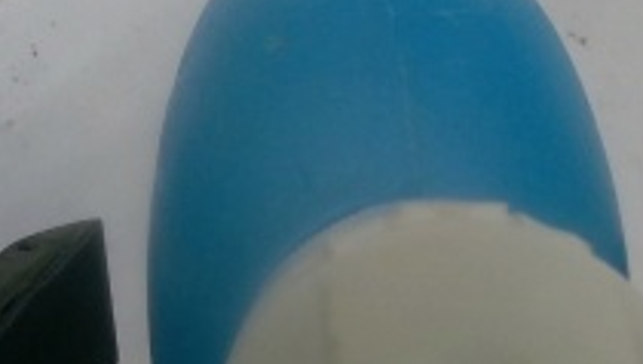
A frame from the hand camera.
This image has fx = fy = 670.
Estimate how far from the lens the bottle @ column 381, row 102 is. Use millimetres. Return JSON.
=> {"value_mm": 62}
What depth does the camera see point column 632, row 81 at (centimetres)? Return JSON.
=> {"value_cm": 23.2}
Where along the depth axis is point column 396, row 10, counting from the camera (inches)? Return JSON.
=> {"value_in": 2.7}
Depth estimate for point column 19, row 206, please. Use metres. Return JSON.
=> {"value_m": 0.224}
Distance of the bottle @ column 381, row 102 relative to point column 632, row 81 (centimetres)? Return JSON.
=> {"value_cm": 20.1}
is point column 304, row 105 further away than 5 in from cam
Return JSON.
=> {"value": false}
